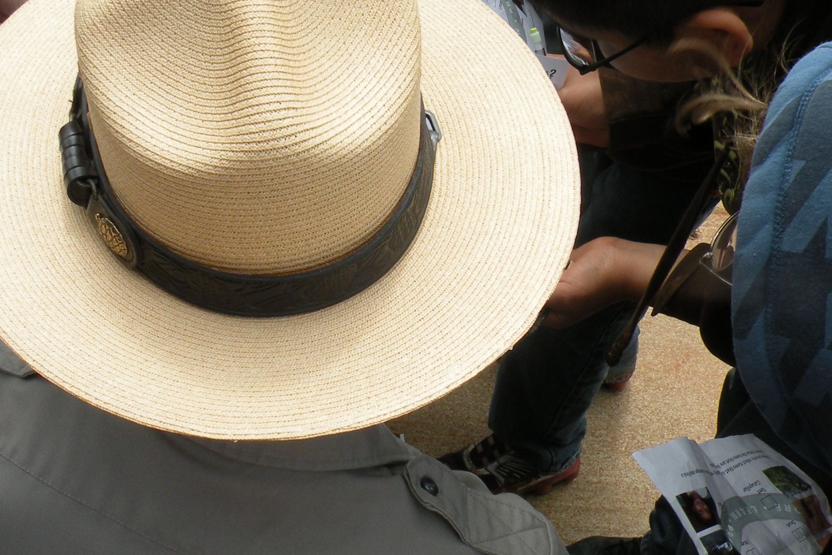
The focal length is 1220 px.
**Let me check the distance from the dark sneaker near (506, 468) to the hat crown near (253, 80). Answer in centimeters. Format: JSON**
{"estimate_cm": 73.5}

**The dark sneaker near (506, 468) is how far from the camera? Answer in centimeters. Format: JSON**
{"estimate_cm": 126.0}

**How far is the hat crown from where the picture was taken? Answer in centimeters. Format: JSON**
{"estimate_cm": 60.0}

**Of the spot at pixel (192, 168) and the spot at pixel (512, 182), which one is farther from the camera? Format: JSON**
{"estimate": "spot at pixel (512, 182)"}

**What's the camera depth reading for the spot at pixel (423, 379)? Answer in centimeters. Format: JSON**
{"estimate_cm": 66.2}

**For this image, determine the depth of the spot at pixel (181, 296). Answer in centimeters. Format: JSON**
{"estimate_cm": 67.4}

